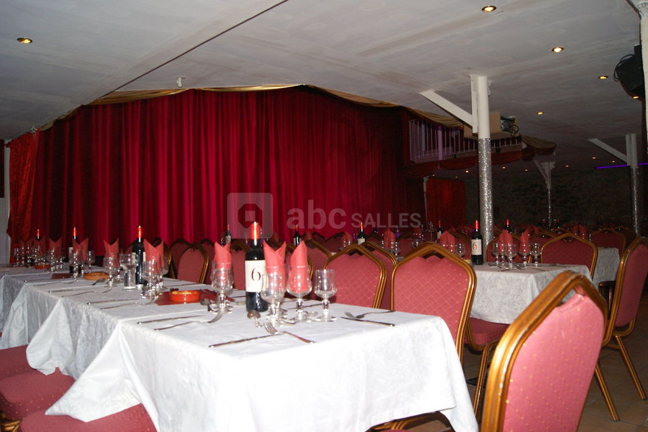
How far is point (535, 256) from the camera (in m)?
3.011
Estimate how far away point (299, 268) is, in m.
1.432
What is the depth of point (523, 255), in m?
3.077
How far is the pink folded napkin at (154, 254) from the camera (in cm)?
214.7
